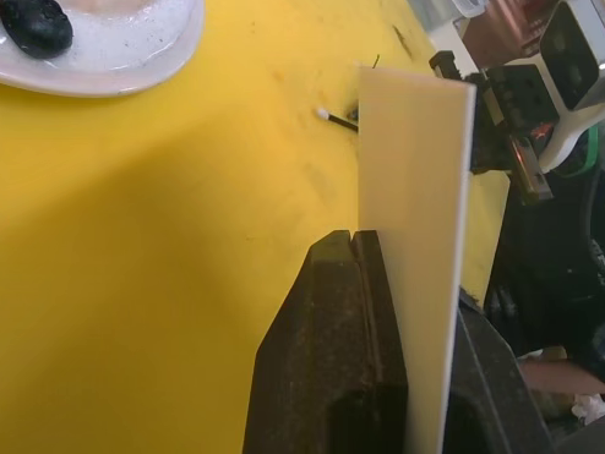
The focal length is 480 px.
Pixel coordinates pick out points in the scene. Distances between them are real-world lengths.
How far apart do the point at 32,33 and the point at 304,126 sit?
4.20 inches

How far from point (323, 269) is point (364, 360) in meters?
0.02

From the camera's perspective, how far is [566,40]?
19.2cm

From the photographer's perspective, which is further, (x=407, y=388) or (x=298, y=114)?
(x=298, y=114)

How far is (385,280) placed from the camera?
0.221 feet

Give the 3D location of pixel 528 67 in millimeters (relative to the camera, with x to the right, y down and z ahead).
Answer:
(108, -76, 220)

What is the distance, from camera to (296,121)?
0.19m

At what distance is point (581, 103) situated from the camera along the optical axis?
19.4cm

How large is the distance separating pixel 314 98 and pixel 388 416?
0.17 metres

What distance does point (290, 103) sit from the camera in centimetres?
18.8

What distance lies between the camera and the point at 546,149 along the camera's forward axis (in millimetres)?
233

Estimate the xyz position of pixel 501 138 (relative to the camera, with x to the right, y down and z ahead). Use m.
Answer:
(0.098, -0.044, 0.232)

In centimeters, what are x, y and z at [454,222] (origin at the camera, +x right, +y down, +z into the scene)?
(1.6, -0.1, 5.0)

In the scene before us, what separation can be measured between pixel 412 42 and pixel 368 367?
25.1cm

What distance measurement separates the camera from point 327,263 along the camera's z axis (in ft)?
0.24

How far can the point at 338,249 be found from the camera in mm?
81

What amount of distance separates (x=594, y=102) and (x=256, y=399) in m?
0.20

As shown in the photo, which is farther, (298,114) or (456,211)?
(298,114)

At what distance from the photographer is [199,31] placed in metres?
0.14
